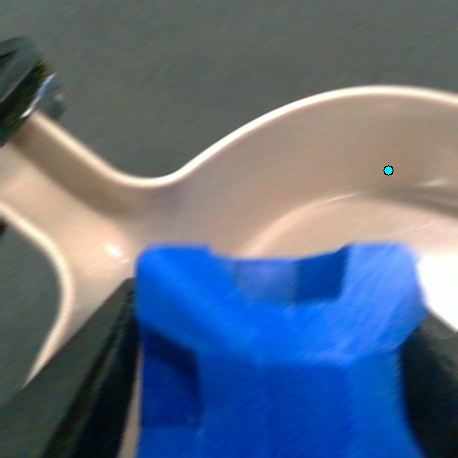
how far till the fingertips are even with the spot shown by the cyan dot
The spot shown by the cyan dot: 7.3 centimeters.
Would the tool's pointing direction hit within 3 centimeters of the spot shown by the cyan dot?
No
